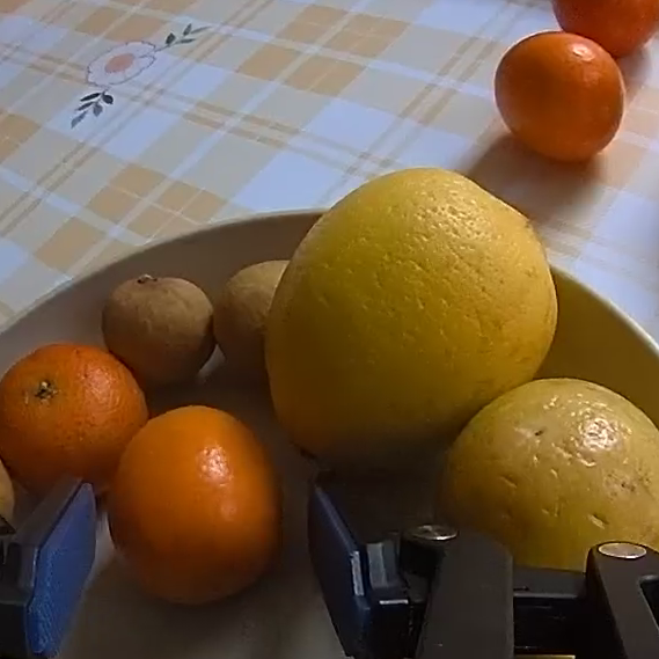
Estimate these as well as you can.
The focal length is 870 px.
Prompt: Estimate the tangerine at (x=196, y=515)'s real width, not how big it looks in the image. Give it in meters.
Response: That'd be about 0.032 meters.

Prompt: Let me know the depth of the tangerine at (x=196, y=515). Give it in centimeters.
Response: It's 14.5 centimeters away.

